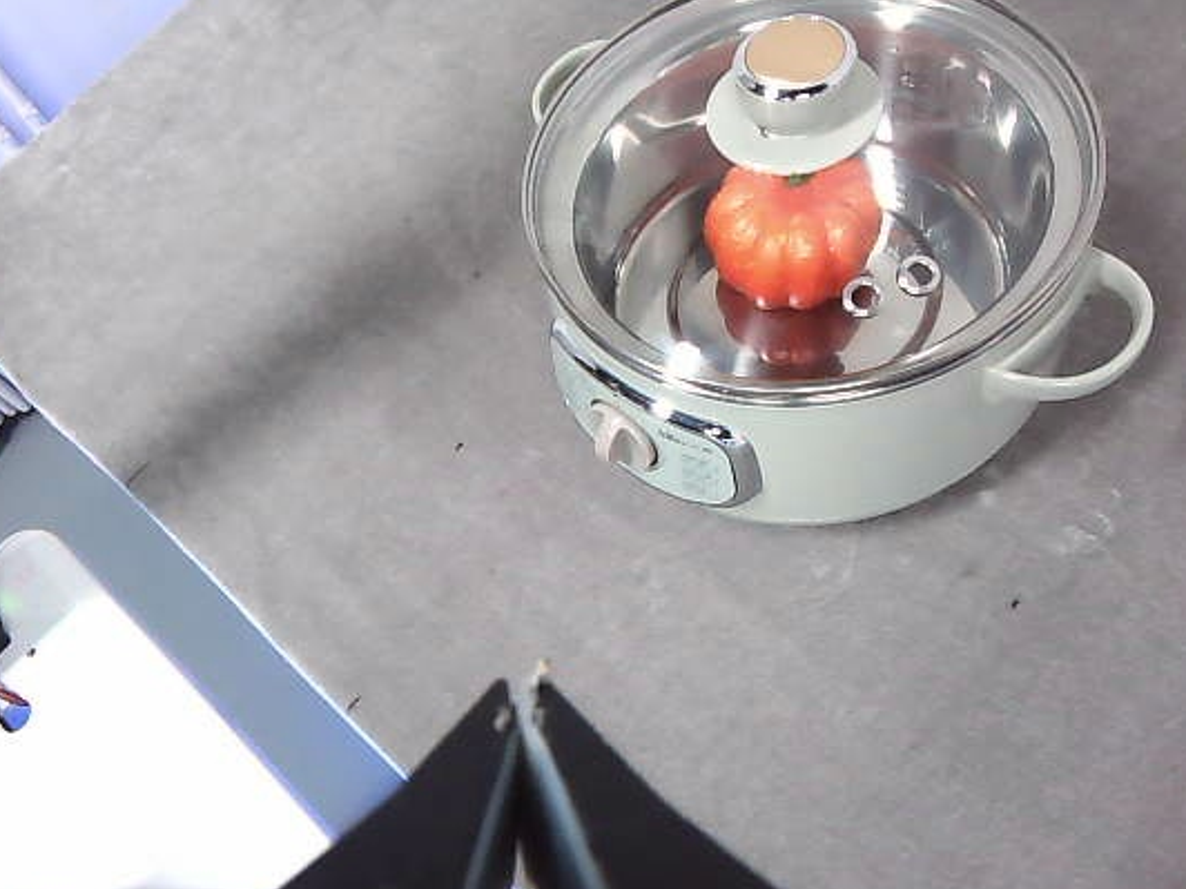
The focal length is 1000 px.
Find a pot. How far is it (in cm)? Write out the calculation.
Position in the image: (794, 457)
Edges: (552, 321), (1104, 158)
Span in the image = √((1104 - 552)² + (321 - 158)²) = 576 px
Actual span ≈ 22.9 cm
Distance = focal length · actual span / span in the image = 1000 · 22.9 / 576 = 39.8 cm
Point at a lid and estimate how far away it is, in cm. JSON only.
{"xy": [950, 114], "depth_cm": 46.9}
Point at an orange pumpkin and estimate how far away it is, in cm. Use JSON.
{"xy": [794, 230], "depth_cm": 45.9}
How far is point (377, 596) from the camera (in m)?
0.555
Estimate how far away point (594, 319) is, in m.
0.430
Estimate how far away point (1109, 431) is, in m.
0.497
